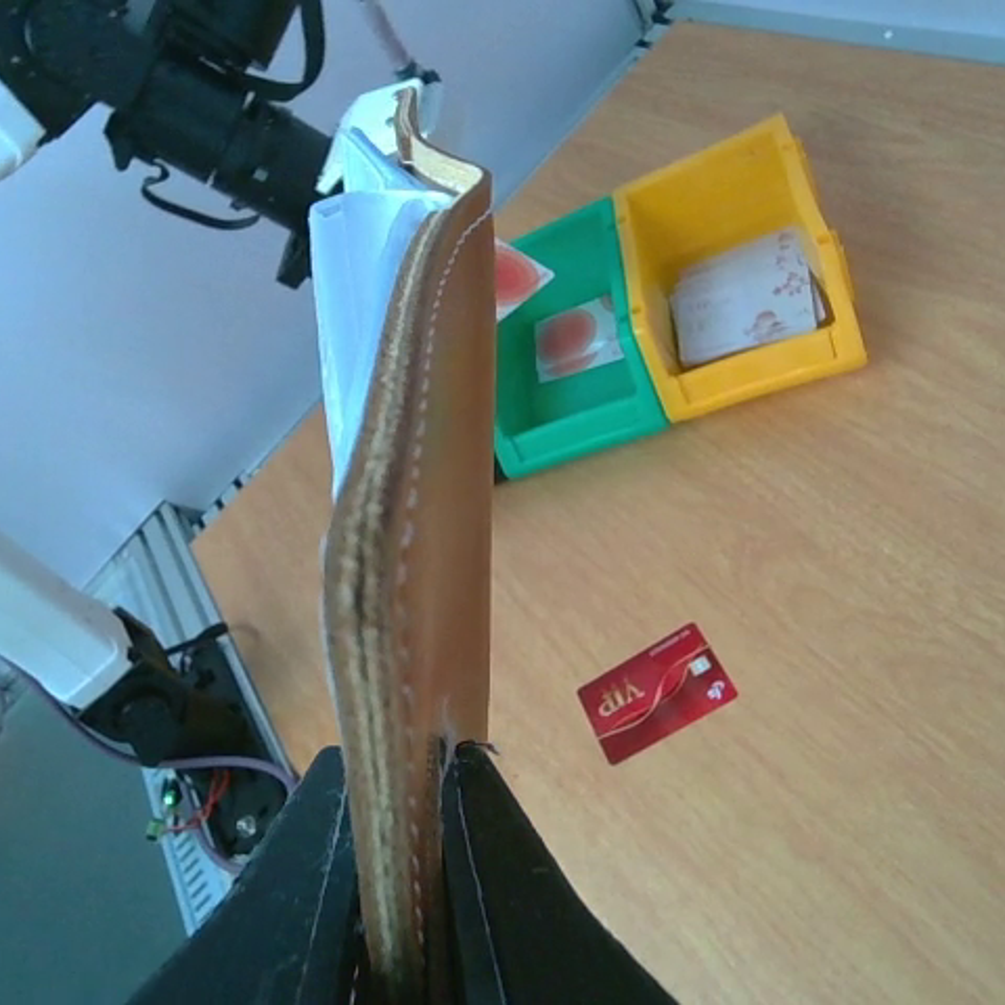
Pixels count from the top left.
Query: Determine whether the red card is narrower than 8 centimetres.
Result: Yes.
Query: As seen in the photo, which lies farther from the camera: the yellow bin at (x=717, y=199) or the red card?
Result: The yellow bin.
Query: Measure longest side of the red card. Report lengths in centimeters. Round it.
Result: 8 centimetres.
